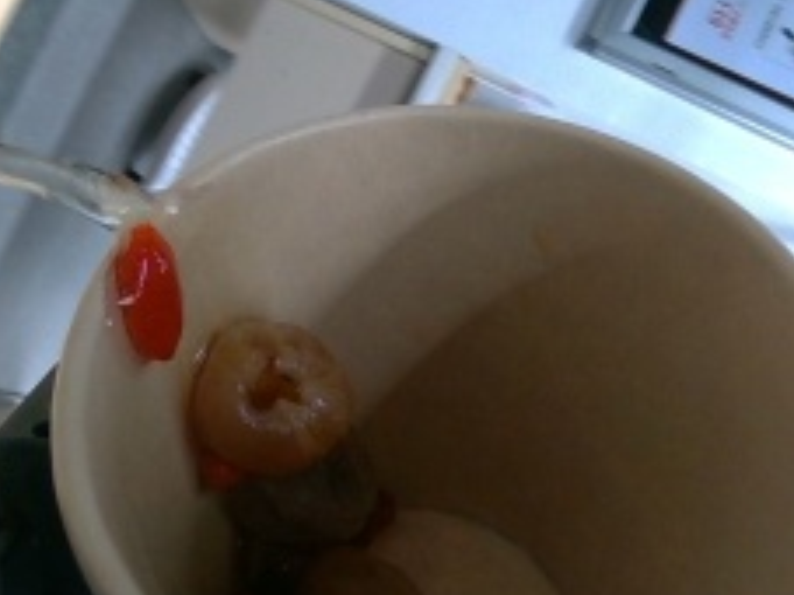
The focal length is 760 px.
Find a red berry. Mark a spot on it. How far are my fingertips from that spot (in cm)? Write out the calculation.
Where the fingertips would meet: at (421, 341), depth ≈ 11.2 cm
Red berry: at (152, 295), depth ≈ 8.1 cm
Ahead = object depth - fingertip depth = 8.1 - 11.2 = -3.1 cm
Right of the fingertips ≈ -3.1 cm
Down from the fingertips ≈ -0.7 cm
Straight-line distance = √(ahead² + right² + down²) = √((-3.1)² + (-3.1)² + (-0.7)²) = 4.4 cm
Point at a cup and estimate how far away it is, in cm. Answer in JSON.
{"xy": [676, 369], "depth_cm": 9.5}
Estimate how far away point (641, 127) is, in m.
1.401
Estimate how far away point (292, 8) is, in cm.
149.3
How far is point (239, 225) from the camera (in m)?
0.093
